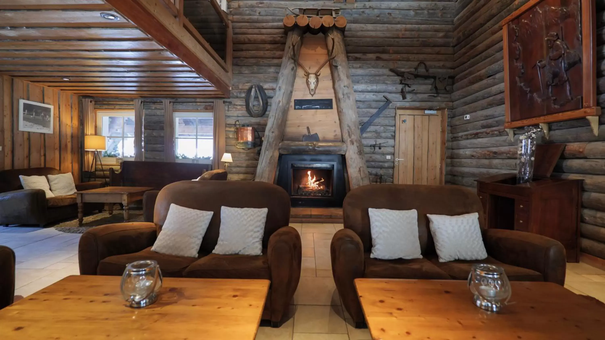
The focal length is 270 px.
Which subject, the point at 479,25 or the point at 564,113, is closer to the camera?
the point at 564,113

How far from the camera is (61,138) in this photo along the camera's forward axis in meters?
5.79

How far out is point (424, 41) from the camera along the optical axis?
5668mm

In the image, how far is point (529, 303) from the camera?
1167 millimetres

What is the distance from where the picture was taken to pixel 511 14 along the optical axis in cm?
365

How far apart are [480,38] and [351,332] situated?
5.34m

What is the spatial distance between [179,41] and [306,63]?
258 centimetres

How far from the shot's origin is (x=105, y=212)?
525 centimetres

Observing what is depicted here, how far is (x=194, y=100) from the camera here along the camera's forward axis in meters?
6.21

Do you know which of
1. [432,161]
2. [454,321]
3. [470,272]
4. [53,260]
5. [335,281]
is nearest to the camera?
[454,321]

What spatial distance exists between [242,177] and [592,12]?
552 centimetres

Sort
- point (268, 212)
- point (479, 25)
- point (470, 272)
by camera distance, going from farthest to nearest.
1. point (479, 25)
2. point (268, 212)
3. point (470, 272)

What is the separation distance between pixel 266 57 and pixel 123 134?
399 cm

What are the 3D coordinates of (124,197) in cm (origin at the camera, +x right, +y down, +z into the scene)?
(-269, 41, 409)

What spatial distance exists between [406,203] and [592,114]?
2.27m

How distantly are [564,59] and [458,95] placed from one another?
8.40 feet

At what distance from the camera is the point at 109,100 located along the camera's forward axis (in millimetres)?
6391

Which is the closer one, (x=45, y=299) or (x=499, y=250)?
(x=45, y=299)

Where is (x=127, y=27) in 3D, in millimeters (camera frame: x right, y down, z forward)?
(-1857, -1514, 2875)

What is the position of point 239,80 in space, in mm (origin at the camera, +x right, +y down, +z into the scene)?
(-1335, -1897, 5758)

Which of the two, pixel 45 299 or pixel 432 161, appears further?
pixel 432 161

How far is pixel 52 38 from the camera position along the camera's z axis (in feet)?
10.5

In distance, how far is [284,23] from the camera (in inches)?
201
